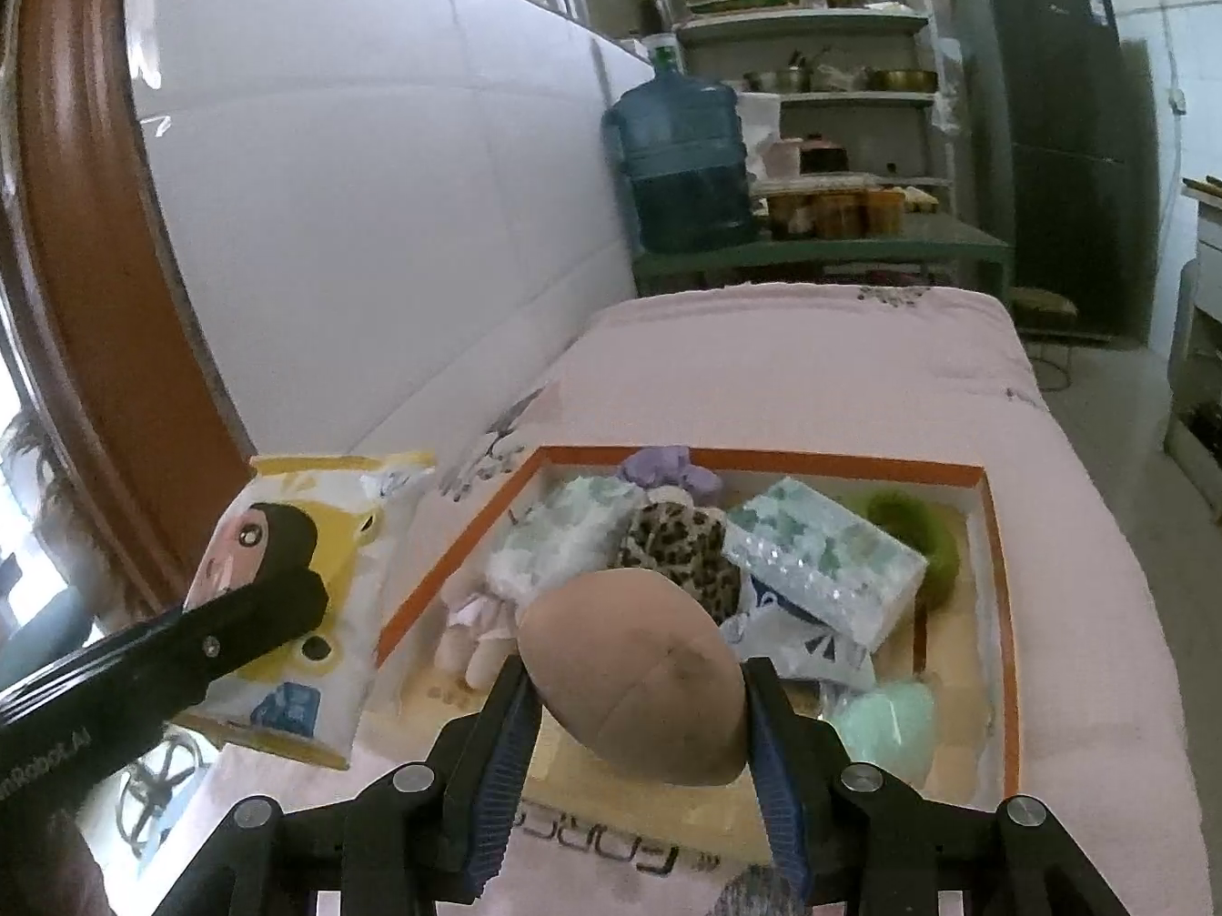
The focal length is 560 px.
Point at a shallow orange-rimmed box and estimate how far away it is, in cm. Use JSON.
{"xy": [964, 642], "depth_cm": 23.1}
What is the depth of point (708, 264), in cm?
107.6
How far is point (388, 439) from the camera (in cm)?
43.7
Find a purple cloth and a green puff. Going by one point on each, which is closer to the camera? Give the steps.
Purple cloth: at (651, 466), depth ≈ 32.7 cm
Green puff: at (903, 515), depth ≈ 27.9 cm
Depths: 27.9 < 32.7
Closer to the camera: green puff
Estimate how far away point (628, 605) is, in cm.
10.6
